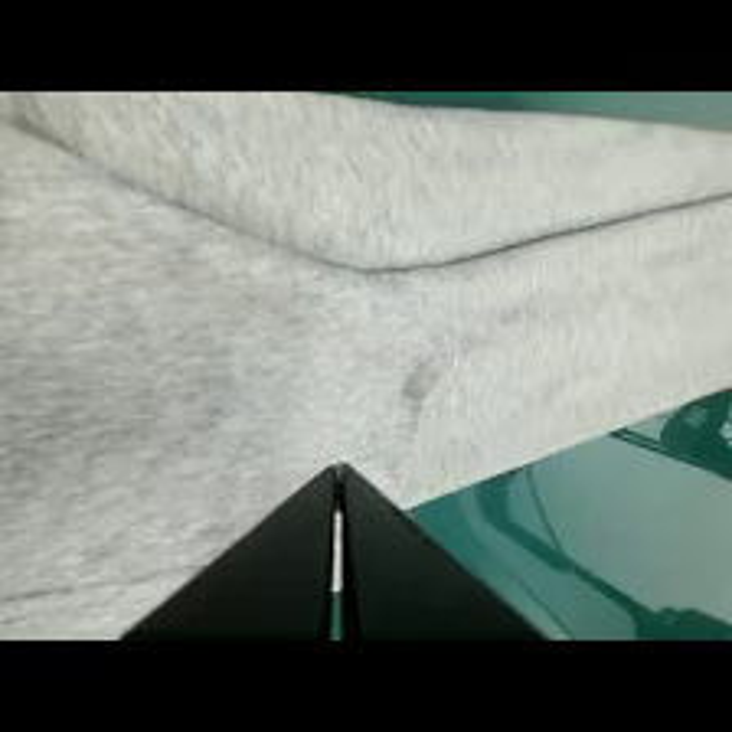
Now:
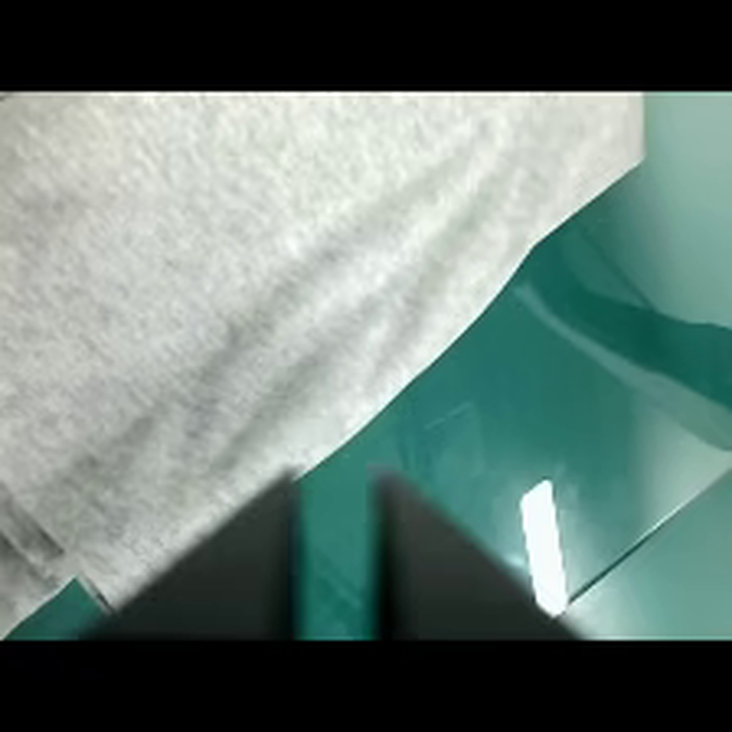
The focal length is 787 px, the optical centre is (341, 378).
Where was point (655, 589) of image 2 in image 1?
out of view
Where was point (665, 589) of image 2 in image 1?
out of view
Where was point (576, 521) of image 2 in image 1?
out of view
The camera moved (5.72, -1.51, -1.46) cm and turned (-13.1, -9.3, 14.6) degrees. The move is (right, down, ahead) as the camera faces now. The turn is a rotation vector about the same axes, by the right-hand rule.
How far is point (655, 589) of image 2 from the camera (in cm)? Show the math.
In image 1: out of view, so can't triangulate
Depth ~ 49.4 cm
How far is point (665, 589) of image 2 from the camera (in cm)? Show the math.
In image 1: out of view, so can't triangulate
Depth ~ 49.9 cm
